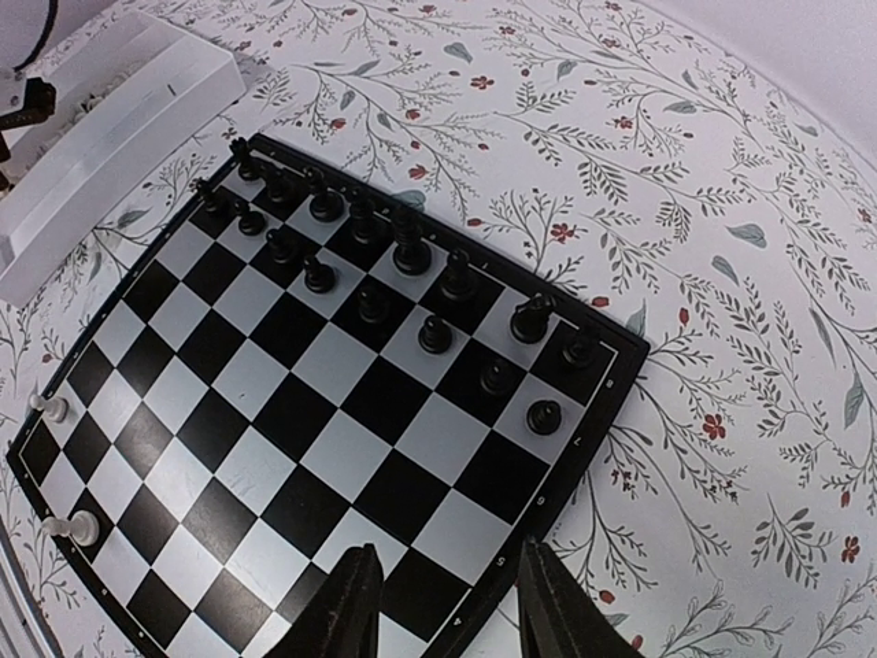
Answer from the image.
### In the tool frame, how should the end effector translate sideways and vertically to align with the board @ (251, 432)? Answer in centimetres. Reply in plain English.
It's 9.1cm to the left and 4.7cm down in the gripper's frame.

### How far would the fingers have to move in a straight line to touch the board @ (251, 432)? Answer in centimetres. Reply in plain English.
About 14.6cm.

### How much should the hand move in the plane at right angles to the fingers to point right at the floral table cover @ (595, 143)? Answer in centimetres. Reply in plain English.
It needs 10.4cm to the right and 7.6cm up.

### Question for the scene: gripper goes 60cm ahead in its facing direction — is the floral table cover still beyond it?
Nope.

